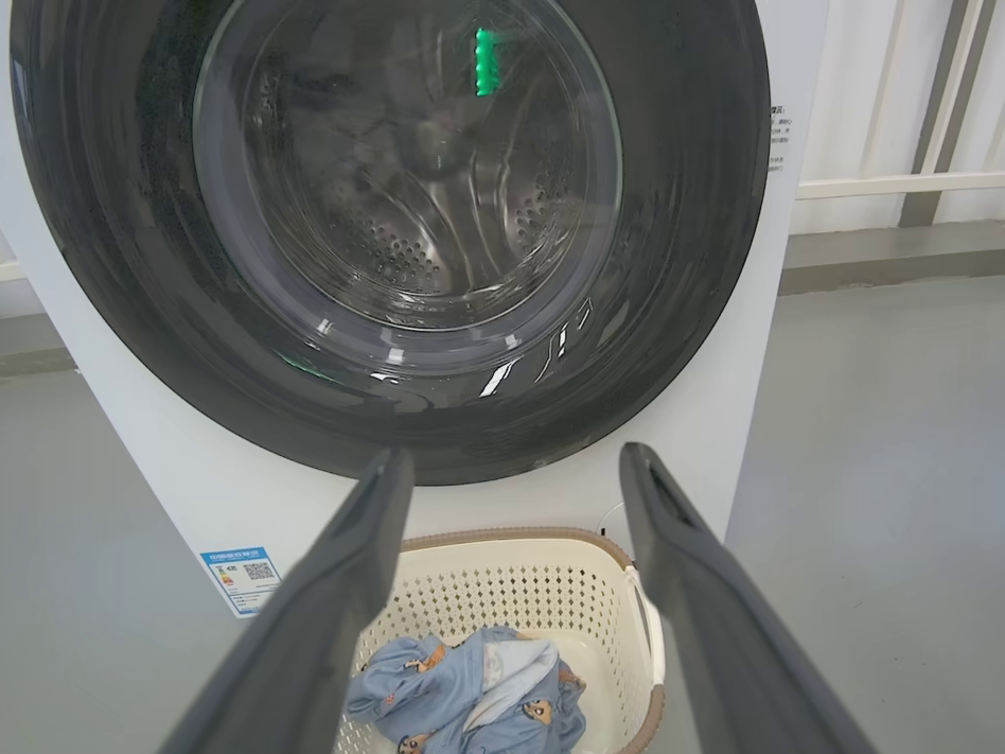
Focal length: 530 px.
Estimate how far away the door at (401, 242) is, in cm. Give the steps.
Real span ≈ 46.7 cm
Edges: (55, 242), (751, 242)
Span in pixels = 751 − 55 = 696 px
Distance = focal length × real span / span in pixels = 530 × 46.7 / 696 = 35.6 cm
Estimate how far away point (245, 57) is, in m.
0.326
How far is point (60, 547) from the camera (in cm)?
71.1
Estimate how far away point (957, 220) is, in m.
1.481
